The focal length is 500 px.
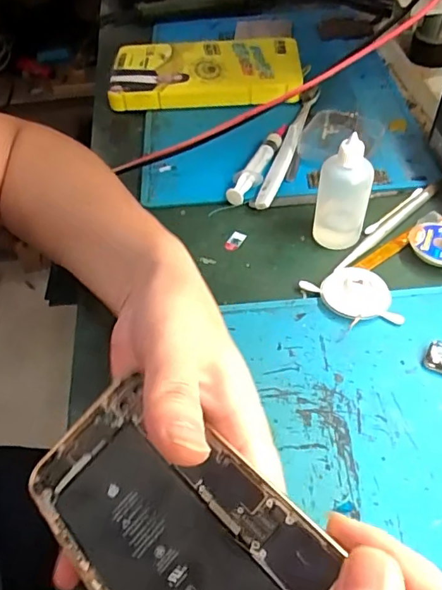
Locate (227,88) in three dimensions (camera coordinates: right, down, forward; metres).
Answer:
(0.006, -0.198, 0.487)

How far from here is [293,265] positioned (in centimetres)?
36.8

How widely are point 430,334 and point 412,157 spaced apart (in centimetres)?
18.8

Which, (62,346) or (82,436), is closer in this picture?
(82,436)

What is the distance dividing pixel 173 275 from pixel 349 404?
0.423 ft

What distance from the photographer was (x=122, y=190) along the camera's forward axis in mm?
346

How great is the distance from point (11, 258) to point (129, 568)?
132.7cm

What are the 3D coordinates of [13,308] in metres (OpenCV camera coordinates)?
(-0.558, 0.038, 1.343)

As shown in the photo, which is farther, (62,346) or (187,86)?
(62,346)

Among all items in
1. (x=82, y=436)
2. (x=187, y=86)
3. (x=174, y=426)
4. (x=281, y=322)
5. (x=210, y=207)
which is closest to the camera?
(x=174, y=426)

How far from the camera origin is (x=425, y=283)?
1.141 ft

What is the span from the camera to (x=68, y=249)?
0.337m

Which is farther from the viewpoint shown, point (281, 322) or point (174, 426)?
point (281, 322)

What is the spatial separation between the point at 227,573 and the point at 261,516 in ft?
0.075

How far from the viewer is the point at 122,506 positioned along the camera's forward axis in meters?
0.208

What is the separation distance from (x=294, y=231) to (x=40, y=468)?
9.92 inches

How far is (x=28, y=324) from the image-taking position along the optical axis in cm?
133.7

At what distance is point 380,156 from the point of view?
43.5 cm

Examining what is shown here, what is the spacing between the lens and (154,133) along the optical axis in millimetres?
480

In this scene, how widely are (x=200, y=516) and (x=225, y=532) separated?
0.040 feet

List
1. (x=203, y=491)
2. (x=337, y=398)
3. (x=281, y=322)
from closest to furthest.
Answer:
(x=203, y=491) < (x=337, y=398) < (x=281, y=322)

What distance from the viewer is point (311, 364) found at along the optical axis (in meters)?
0.307

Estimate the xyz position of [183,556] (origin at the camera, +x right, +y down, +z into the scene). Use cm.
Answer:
(-1.4, 9.9, 18.7)
